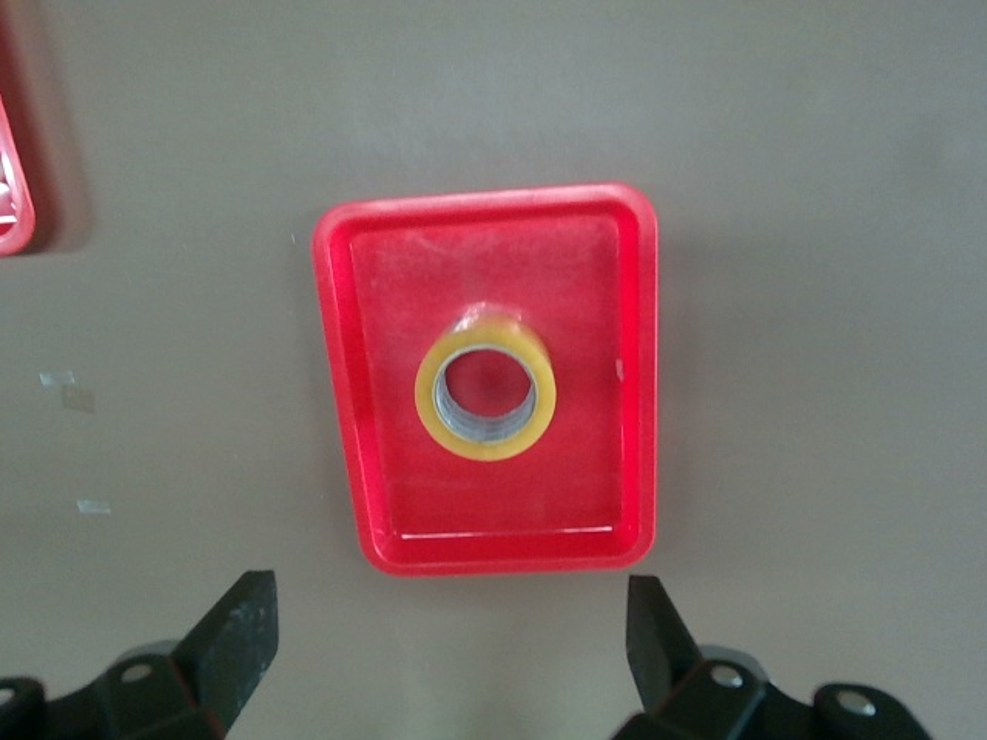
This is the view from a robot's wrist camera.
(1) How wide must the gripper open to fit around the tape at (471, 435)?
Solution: approximately 11.5 cm
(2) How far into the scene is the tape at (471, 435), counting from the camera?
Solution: approximately 49.4 cm
